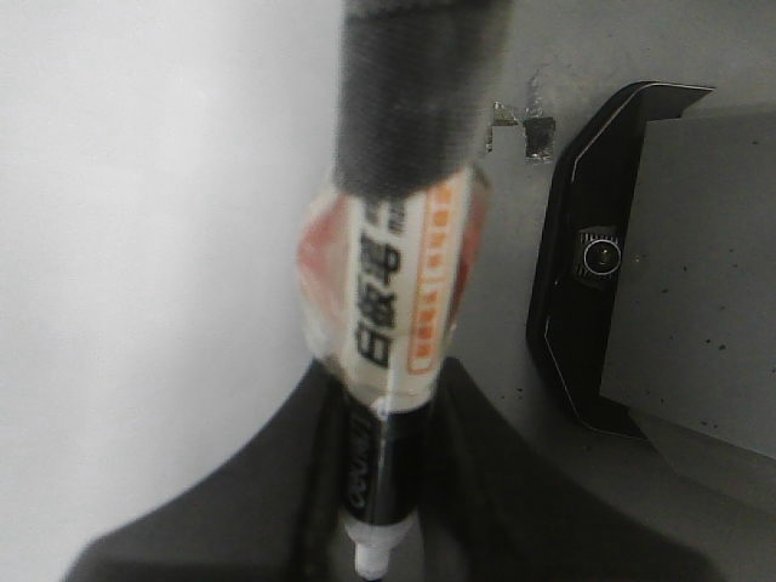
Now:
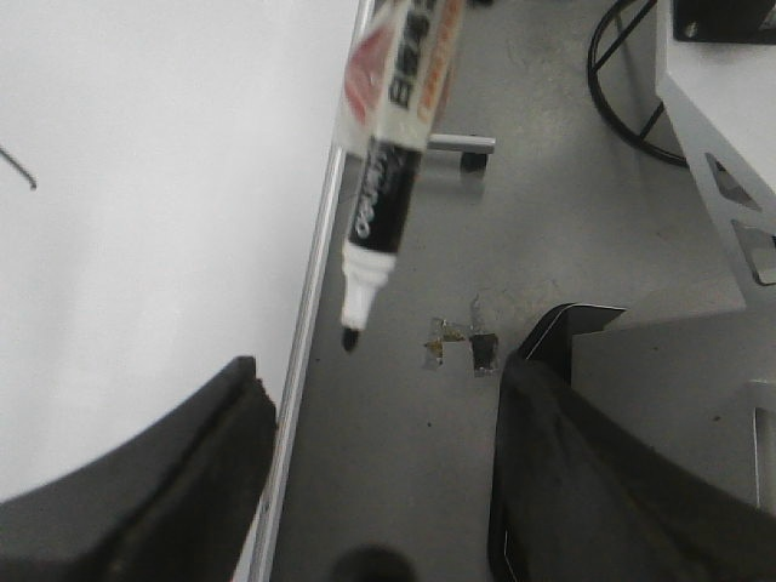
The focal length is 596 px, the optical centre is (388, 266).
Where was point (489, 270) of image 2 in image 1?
[552, 40]
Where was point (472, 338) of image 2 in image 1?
[526, 123]
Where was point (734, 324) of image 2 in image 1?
out of view
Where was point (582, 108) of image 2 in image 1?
out of view
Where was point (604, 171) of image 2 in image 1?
out of view
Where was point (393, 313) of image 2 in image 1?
hidden
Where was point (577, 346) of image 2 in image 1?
[651, 134]
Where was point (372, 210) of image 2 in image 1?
moved
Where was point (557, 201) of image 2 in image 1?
out of view
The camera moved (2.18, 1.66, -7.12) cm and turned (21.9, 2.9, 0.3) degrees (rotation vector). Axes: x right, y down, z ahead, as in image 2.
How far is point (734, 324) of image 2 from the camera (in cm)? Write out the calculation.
Match in image 1: out of view, so can't triangulate
Estimated depth ≈ 54.7 cm
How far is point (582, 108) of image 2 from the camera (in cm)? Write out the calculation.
Match in image 1: out of view, so can't triangulate
Estimated depth ≈ 119.5 cm
